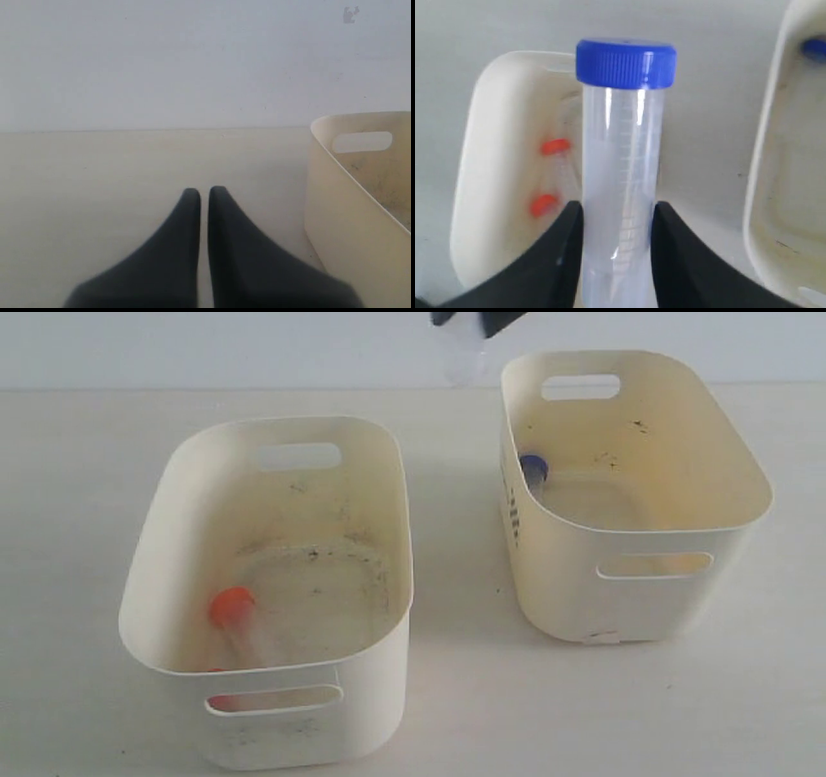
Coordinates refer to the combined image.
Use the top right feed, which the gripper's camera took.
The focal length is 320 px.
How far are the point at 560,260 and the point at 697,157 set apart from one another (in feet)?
1.030

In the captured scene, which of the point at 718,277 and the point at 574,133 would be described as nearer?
the point at 718,277

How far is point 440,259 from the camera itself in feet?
1.688

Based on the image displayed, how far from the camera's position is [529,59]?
1.053 ft

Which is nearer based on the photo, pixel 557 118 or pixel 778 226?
pixel 778 226

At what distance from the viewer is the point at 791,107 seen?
1.116ft

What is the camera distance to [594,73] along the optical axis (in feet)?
0.333

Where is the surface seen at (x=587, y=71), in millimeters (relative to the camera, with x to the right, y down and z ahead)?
(-10, -23, 103)

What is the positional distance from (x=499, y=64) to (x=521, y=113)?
2.68 inches

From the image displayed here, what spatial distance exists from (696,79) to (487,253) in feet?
1.009

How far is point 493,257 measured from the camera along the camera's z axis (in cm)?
35.4

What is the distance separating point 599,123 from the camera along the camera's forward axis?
11.7cm

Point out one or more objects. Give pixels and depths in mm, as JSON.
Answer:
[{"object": "held tube", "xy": [623, 161], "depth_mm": 121}]

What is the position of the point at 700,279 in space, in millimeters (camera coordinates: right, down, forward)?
(18, 31, 70)

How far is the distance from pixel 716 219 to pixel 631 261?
256 mm

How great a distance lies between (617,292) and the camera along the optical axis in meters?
0.135

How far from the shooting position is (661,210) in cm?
10.8

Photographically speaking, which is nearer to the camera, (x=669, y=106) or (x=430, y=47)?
(x=669, y=106)
